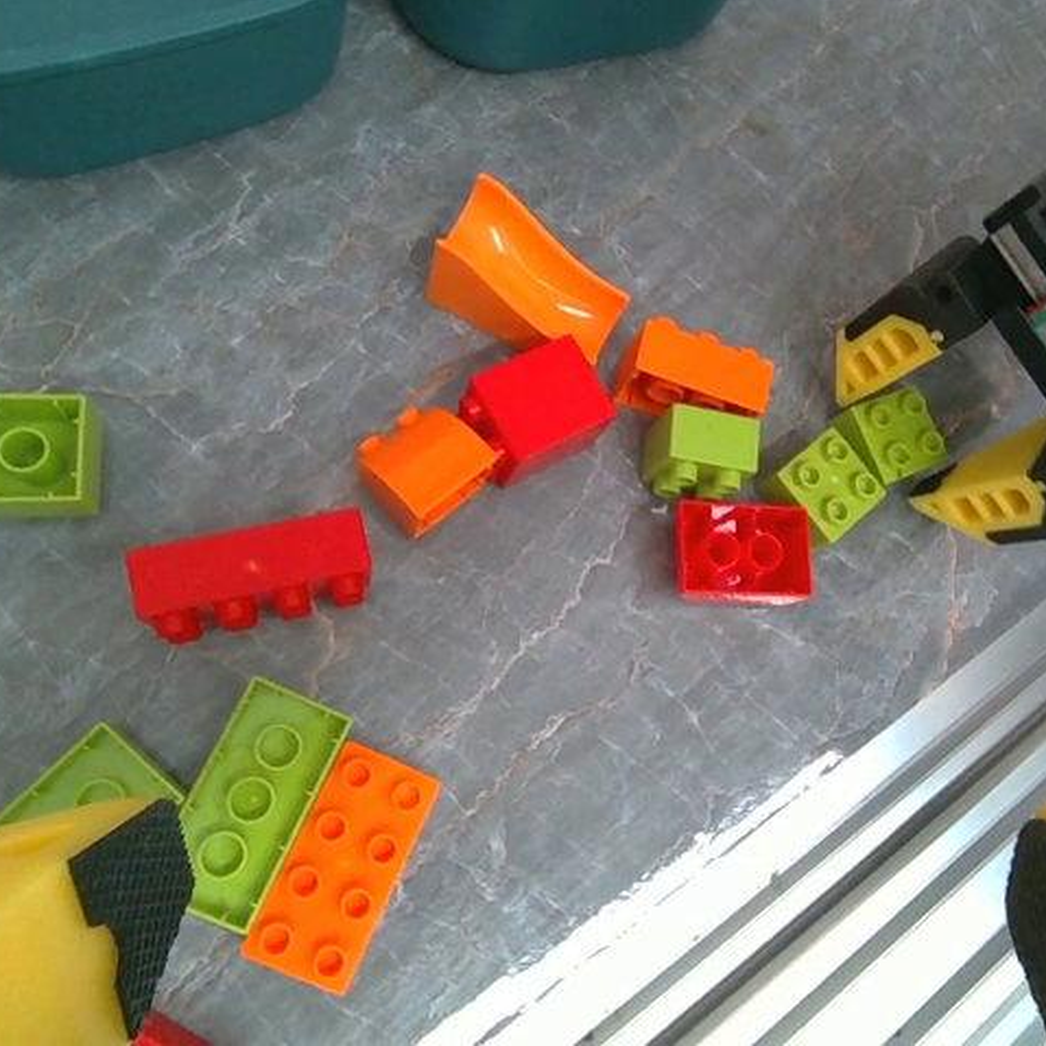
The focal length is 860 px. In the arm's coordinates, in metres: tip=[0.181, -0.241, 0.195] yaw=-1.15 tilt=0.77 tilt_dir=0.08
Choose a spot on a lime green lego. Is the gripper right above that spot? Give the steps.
Lime green lego: at (27, 450)
Spot straight below the gripper: (428, 788)
Gap right in the image ≈ -0.117 m
Gap up in the image ≈ 0.094 m
Image right, in the arm's axes = (cos(yaw), sin(yaw)) = (cos(-1.15), sin(-1.15)) = (0.408, -0.913)
Image up, in the arm's axes = (-sin(yaw), cos(yaw)) = (0.913, 0.408)
Move = gap right × image right + gap up × image up = -0.117 × (0.408, -0.913) + 0.094 × (0.913, 0.408) = (0.038, 0.145) m
New position = tip + move = (0.181, -0.241) + (0.038, 0.145) = (0.219, -0.096) m
Length of the move = √(0.038² + 0.145²) = 0.150 m
Lined up (within 0.02 m)? 0.150 ≥ 0.02, so no
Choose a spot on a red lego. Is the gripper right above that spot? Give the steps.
Red lego: at (221, 577)
Spot straight below the gripper: (428, 788)
Gap right in the image ≈ -0.060 m
Gap up in the image ≈ 0.057 m
Image right, in the arm's axes = (cos(yaw), sin(yaw)) = (cos(-1.15), sin(-1.15)) = (0.408, -0.913)
Image up, in the arm's axes = (-sin(yaw), cos(yaw)) = (0.913, 0.408)
Move = gap right × image right + gap up × image up = -0.060 × (0.408, -0.913) + 0.057 × (0.913, 0.408) = (0.028, 0.078) m
New position = tip + move = (0.181, -0.241) + (0.028, 0.078) = (0.209, -0.163) m
Length of the move = √(0.028² + 0.078²) = 0.083 m
Lined up (within 0.02 m)? 0.083 ≥ 0.02, so no
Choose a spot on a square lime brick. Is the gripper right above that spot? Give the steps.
Square lime brick: at (702, 450)
Spot straight below the gripper: (428, 788)
Gap right in the image ≈ 0.084 m
Gap up in the image ≈ 0.106 m
Image right, in the arm's axes = (cos(yaw), sin(yaw)) = (cos(-1.15), sin(-1.15)) = (0.408, -0.913)
Image up, in the arm's axes = (-sin(yaw), cos(yaw)) = (0.913, 0.408)
Move = gap right × image right + gap up × image up = 0.084 × (0.408, -0.913) + 0.106 × (0.913, 0.408) = (0.131, -0.033) m
New position = tip + move = (0.181, -0.241) + (0.131, -0.033) = (0.312, -0.274) m
Length of the move = √(0.131² + (-0.033)²) = 0.135 m
Lined up (within 0.02 m)? 0.135 ≥ 0.02, so no
